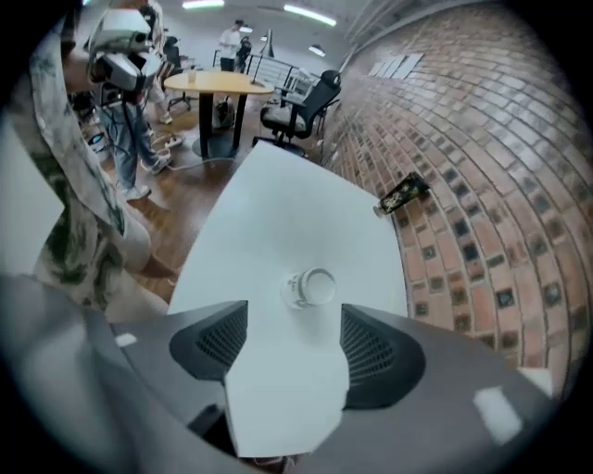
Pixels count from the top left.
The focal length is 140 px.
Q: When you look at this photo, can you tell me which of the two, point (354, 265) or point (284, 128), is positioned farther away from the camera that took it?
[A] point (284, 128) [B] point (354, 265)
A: [A]
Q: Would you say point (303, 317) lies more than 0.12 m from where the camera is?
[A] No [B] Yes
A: [B]
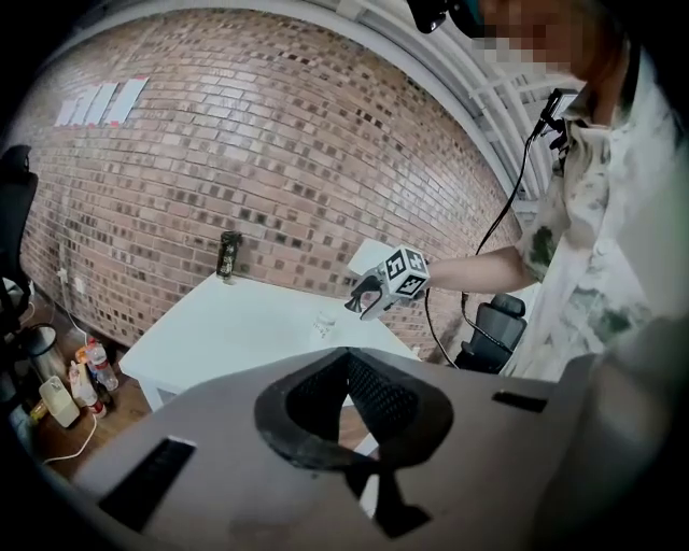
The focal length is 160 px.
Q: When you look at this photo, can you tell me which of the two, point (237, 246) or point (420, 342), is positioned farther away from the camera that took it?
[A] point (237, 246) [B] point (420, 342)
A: [B]
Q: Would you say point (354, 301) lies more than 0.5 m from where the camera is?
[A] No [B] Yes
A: [B]
